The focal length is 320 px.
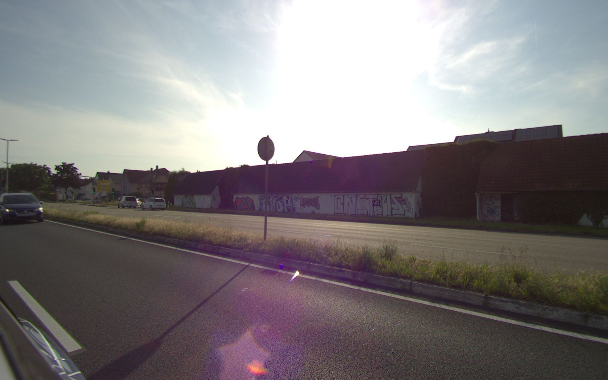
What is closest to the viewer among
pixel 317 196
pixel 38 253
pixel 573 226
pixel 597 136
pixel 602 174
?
pixel 38 253

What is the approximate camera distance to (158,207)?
4159cm

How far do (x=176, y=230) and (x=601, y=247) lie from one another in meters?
14.3

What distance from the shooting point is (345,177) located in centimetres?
3495

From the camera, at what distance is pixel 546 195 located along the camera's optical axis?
22.1 metres

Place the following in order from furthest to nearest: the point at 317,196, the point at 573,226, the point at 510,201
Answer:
1. the point at 317,196
2. the point at 510,201
3. the point at 573,226

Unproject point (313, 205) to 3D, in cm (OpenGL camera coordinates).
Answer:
(166, -184, -3639)

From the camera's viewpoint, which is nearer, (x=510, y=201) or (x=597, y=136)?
(x=597, y=136)

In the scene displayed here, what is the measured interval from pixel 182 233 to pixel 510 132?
46.1 metres

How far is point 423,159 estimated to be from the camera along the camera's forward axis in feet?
98.9

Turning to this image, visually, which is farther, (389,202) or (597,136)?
(389,202)

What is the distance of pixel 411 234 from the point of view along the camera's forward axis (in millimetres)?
14126

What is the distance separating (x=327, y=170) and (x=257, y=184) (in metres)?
11.3

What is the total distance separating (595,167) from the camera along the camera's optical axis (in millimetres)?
21271

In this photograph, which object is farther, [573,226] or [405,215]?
[405,215]

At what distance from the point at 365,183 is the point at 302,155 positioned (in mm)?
26927

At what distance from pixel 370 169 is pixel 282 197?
11.8 meters

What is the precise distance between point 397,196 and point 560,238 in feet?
53.1

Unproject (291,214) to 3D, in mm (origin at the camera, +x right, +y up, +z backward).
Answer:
(-855, -2623, -33200)

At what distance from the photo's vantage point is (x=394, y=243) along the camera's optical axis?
33.3ft

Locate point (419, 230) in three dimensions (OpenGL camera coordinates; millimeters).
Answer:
(6590, -2183, -17314)

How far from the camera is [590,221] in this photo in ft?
67.9

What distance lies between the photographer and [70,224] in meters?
16.9
